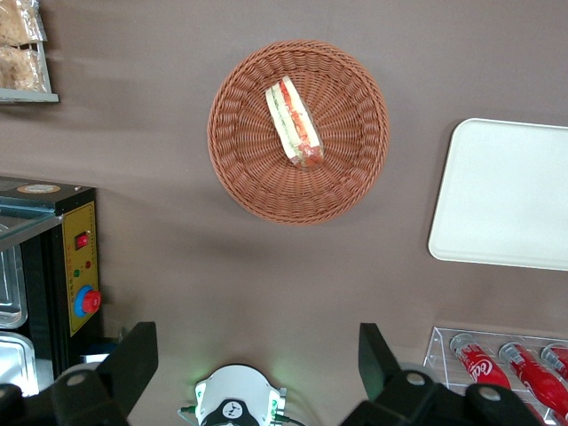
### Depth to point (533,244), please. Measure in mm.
657 millimetres

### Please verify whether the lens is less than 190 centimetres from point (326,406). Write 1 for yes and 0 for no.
1

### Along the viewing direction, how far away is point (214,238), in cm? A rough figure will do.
67 centimetres

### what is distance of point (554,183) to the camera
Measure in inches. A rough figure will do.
24 inches

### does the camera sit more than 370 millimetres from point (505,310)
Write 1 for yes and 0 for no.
1

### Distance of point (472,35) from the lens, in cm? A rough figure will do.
56 centimetres

